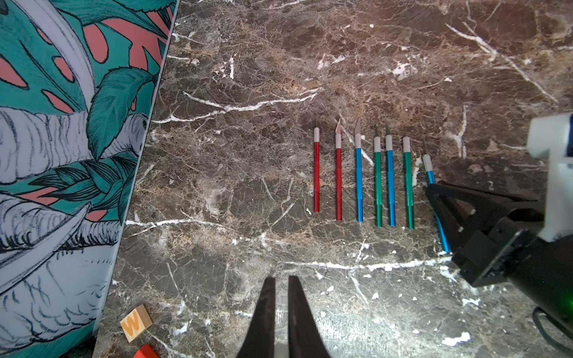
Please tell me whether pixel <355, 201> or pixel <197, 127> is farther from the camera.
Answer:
pixel <197, 127>
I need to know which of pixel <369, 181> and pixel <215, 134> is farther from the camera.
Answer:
pixel <215, 134>
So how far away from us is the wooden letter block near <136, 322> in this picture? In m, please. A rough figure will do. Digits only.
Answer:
0.28
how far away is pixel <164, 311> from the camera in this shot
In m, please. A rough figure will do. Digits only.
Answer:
0.29
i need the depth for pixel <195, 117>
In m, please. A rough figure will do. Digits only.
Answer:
0.34
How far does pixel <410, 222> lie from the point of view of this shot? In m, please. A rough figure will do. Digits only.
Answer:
0.26
